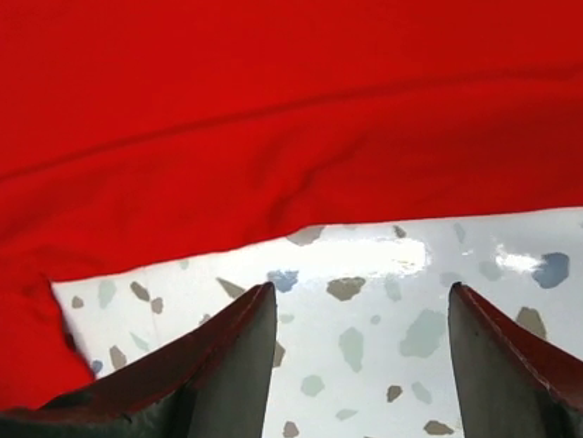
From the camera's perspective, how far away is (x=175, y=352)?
0.319ft

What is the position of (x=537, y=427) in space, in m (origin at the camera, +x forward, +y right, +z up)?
(0.068, 0.032, -0.027)

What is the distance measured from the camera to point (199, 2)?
24.9 cm

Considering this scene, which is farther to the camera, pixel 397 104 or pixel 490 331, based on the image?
pixel 397 104

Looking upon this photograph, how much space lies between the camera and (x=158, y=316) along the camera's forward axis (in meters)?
0.309

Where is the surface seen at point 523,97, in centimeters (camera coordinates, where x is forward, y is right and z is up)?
(19.1, 8.3, 4.4)

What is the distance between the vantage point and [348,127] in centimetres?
22.3

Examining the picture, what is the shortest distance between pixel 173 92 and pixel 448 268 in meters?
0.148

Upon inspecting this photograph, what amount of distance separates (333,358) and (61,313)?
175mm

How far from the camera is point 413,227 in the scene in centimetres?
22.7

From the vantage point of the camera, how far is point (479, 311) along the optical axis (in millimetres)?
112

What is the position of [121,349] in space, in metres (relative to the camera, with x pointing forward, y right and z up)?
(0.330, -0.096, -0.075)

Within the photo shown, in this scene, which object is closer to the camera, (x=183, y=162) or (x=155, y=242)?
(x=183, y=162)

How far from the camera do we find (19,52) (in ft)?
1.012

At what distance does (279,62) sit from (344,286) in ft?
0.331

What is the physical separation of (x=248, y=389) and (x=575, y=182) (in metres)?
0.142

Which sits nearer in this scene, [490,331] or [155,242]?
[490,331]

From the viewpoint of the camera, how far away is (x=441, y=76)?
0.205 m

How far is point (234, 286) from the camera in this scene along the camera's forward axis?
0.279 m

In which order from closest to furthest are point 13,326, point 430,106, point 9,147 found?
point 430,106, point 9,147, point 13,326

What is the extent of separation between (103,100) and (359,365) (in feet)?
0.589

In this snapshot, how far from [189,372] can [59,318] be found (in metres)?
0.285

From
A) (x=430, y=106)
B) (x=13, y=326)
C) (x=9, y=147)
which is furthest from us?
(x=13, y=326)
